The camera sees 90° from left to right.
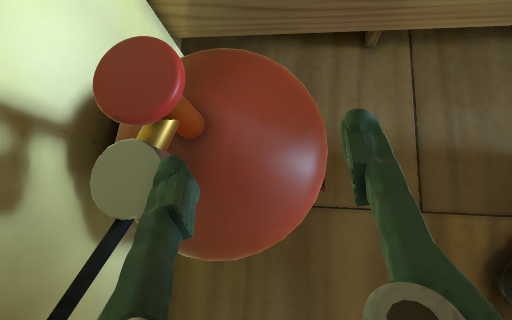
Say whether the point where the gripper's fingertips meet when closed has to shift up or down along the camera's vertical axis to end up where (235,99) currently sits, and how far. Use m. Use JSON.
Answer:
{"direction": "up", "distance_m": 0.062}

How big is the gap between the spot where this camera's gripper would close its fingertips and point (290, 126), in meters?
0.16

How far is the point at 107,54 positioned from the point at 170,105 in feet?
0.18

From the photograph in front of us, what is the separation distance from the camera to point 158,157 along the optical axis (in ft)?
0.61

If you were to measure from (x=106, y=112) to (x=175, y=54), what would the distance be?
0.182ft

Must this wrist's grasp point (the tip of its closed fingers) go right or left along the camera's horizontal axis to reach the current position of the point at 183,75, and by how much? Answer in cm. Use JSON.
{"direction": "left", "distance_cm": 5.0}

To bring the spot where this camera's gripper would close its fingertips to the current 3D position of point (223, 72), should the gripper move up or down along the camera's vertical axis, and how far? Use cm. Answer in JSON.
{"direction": "up", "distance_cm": 9.9}

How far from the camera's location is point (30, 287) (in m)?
0.27

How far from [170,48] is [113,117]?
0.06 meters

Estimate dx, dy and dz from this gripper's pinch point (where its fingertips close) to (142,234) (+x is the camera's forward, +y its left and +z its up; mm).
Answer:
(-39, 48, -30)

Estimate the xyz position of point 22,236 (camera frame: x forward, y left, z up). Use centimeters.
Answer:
(25.9, 23.8, -7.8)

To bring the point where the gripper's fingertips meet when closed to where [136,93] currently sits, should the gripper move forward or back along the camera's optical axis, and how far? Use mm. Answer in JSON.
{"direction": "forward", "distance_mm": 20}

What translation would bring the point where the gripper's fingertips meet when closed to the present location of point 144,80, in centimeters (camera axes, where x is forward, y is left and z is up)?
(2.1, 7.3, 4.8)

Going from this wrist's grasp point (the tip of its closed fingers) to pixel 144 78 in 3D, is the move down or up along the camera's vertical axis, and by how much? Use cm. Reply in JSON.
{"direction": "up", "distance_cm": 4.9}

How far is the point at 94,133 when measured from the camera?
35.1 centimetres

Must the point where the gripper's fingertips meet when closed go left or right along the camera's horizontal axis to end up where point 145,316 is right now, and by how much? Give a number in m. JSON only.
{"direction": "left", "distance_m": 0.035}

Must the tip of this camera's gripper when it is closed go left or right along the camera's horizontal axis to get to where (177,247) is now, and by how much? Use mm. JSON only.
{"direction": "left", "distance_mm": 37}

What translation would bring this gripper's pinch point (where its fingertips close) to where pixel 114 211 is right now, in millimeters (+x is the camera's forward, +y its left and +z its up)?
(46, 105, -38)

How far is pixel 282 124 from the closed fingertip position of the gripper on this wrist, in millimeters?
154

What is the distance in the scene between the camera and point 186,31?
1.812ft
